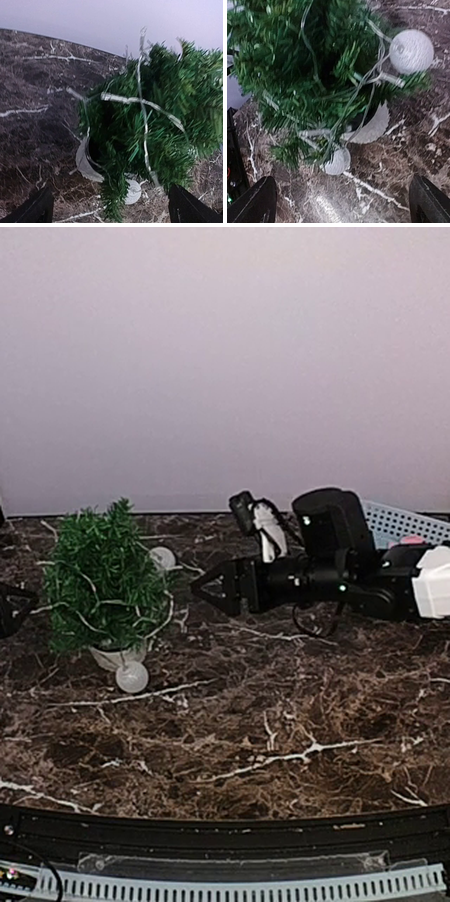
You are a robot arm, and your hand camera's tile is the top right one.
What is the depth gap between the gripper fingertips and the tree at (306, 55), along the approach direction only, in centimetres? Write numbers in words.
ten centimetres
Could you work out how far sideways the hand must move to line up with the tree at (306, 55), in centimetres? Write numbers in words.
three centimetres left
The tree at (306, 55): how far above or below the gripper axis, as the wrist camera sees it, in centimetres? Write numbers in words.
four centimetres up
